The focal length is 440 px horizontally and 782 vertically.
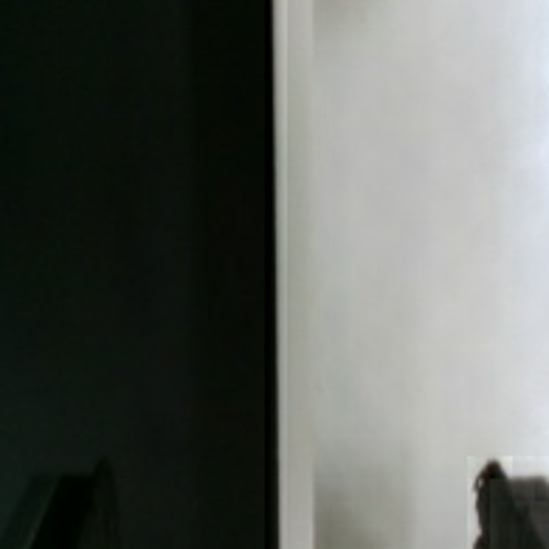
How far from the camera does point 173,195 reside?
107 mm

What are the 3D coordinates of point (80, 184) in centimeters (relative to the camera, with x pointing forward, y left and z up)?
(10.7, 4.7, 1.2)

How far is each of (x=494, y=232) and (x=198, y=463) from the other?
7.8cm

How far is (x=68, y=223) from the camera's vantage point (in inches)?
4.25

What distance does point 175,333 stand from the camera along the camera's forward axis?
0.361ft

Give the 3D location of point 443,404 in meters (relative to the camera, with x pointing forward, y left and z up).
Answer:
(0.109, -0.041, -0.018)

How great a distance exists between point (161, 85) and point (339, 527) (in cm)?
7.6

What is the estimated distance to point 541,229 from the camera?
10.5 cm

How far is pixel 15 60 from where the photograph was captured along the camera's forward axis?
0.104 m

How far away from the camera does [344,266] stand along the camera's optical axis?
0.352 ft

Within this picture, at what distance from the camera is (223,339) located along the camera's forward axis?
11.0 cm

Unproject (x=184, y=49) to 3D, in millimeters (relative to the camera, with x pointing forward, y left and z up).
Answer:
(104, 21, 30)

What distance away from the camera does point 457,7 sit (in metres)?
0.101

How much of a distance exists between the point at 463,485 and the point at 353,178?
0.050 m

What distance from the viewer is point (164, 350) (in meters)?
0.111

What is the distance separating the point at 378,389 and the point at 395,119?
0.121 ft

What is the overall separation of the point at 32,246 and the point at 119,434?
34 mm

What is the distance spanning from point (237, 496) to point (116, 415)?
0.033m
